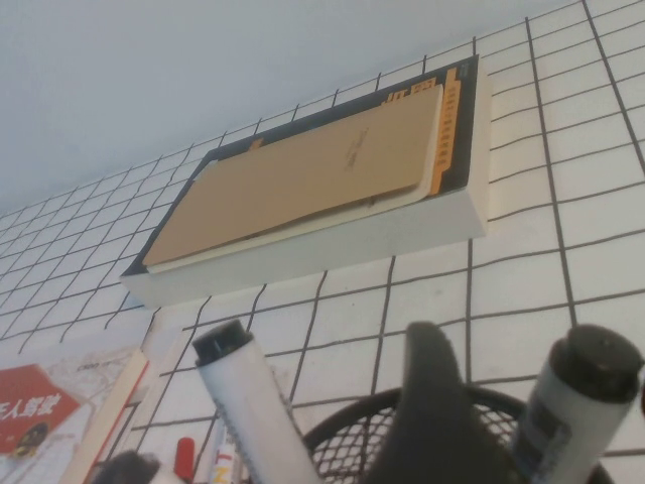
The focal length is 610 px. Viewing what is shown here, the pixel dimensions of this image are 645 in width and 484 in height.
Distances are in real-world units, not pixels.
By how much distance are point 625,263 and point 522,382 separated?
80mm

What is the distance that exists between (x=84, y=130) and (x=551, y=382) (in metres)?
0.752

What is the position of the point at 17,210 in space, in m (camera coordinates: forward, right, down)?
(0.872, -0.421, -0.055)

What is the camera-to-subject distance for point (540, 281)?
306 millimetres

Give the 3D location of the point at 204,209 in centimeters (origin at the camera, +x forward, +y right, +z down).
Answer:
(46.1, -8.3, -3.0)

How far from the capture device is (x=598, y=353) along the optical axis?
106 millimetres

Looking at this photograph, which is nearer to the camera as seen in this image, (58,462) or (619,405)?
(619,405)

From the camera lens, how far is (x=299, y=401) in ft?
1.047

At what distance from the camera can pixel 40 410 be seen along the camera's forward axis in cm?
39.1

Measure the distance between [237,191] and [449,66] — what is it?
193 mm

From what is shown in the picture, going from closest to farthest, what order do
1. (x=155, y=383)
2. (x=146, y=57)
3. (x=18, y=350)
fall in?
1. (x=155, y=383)
2. (x=18, y=350)
3. (x=146, y=57)

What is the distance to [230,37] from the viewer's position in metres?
0.642

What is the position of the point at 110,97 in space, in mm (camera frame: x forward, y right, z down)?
(722, -240, -179)

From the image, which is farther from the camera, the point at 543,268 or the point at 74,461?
the point at 74,461

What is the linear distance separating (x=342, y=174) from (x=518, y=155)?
4.58 inches

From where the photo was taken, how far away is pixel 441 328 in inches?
12.33

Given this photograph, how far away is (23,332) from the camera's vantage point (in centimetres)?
54.6

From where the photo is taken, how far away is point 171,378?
388 millimetres

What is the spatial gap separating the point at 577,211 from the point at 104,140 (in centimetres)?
60.5

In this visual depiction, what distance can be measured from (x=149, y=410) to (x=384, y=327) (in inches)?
6.08

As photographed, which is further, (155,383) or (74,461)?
(155,383)

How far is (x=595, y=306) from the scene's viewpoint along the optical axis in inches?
11.00

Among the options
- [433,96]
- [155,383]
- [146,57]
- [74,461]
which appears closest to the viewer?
[74,461]
